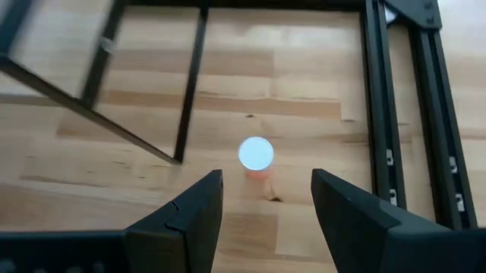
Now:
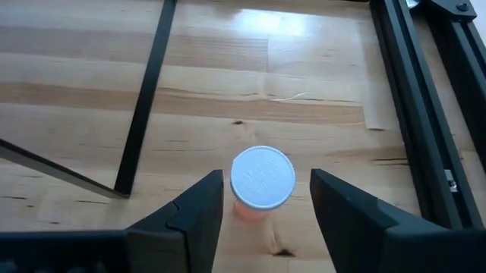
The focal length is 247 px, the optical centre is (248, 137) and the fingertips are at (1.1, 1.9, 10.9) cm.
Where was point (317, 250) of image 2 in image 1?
[299, 199]
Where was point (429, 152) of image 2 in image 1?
[379, 138]
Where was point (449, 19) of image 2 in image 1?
[419, 29]
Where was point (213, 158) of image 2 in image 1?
[233, 141]
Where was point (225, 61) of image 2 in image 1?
[242, 70]
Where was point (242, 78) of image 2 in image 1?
[254, 83]
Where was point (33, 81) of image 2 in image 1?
[117, 89]
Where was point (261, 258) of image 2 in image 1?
[261, 202]
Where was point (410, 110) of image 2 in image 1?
[372, 107]
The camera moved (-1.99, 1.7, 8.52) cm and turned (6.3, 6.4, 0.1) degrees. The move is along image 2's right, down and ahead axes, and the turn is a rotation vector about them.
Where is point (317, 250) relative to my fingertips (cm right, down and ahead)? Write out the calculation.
Same point in image 1: (299, 199)
Lens distortion: small
Without the rotation = (299, 199) rotated by (-6.3, -6.4, -0.1) degrees = (272, 227)
Shift in x = 272 - 317 = -45 px
Pixels from centre = 272 - 248 = 24 px
Depth = (focal length × move right - pixels from centre × move ahead) / shift = (247 × (-1.99) - 24 × 8.52) / (-45) = (-491.53 - 204.48) / (-45) = -696.01 / (-45) = 15.5 cm
Right of the camera = (x - centre x) × depth / focal length = (317 - 248) × 15.5 / 247 = 4.3 cm
Down from the camera = (y - centre y) × depth / focal length = (250 - 137) × 15.5 / 247 = 7.1 cm
From the fingertips = (right, down, depth) - fingertips = (4.3, 7.1, 15.5) - (1.1, 1.9, 10.9) = (3.2, 5.2, 4.6) cm
Would the fingertips close on that exact spot? no
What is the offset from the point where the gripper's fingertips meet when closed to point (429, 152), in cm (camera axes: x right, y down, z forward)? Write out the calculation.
Same point in image 1: (379, 138)
Lens distortion: small
Without the rotation = (379, 138) rotated by (-6.3, -6.4, -0.1) degrees = (346, 164)
Shift in x = 346 - 429 = -83 px
Pixels from centre = 346 - 248 = 98 px
Depth = (focal length × move right - pixels from centre × move ahead) / shift = (247 × (-1.99) - 98 × 8.52) / (-83) = (-491.53 - 834.96) / (-83) = -1326.49 / (-83) = 16.0 cm
Right of the camera ≈ 11.9 cm
Down from the camera ≈ 1.0 cm
From the fingertips = (right, down, depth) - fingertips = (11.9, 1.0, 16.0) - (1.1, 1.9, 10.9) = (10.8, -0.9, 5.1) cm
Would the fingertips close on that exact spot? no
